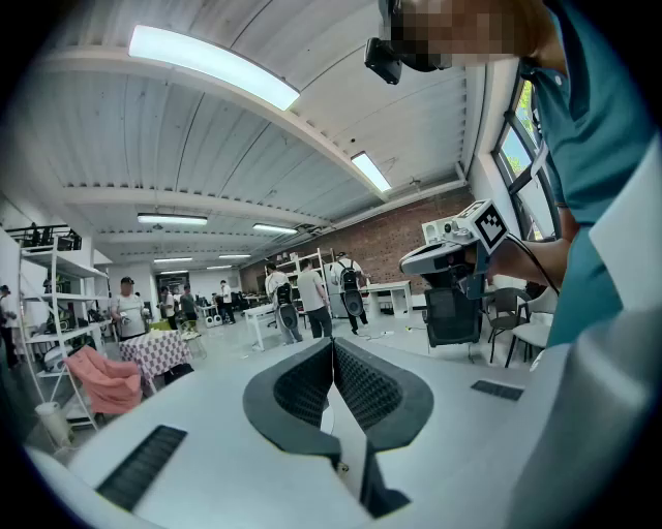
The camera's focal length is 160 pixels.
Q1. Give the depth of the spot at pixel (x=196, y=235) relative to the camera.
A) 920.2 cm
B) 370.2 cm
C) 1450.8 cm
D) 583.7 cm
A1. B)

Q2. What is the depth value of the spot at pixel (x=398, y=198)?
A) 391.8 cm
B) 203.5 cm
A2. A)

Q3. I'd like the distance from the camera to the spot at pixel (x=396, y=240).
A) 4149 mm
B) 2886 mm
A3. A)

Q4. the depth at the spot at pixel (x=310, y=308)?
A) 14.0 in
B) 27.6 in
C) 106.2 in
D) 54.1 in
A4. C)

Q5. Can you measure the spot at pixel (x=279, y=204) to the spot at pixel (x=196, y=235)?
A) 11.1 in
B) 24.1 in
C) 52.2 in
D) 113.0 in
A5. D)

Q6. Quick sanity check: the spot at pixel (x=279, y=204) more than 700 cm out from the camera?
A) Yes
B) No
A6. B)

